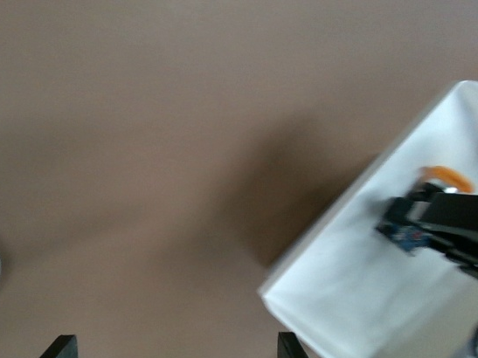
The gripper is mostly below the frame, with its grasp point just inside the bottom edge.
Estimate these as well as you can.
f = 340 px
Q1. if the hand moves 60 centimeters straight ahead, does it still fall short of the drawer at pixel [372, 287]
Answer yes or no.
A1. no

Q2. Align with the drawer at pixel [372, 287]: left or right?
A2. right

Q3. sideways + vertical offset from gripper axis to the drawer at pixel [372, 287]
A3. 23.0 centimeters right and 5.7 centimeters down

